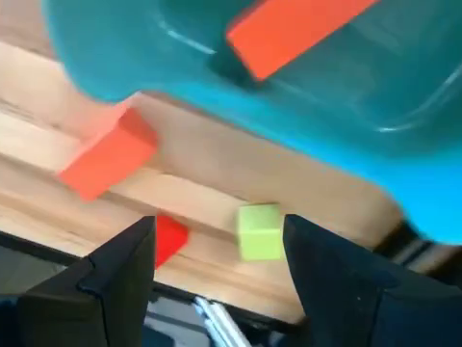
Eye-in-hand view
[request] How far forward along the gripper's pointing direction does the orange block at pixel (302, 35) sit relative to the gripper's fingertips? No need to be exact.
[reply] 0.05 m or so.
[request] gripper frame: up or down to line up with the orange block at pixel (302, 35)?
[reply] It's up in the gripper's frame.
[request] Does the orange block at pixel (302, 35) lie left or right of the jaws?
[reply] Looks like right.
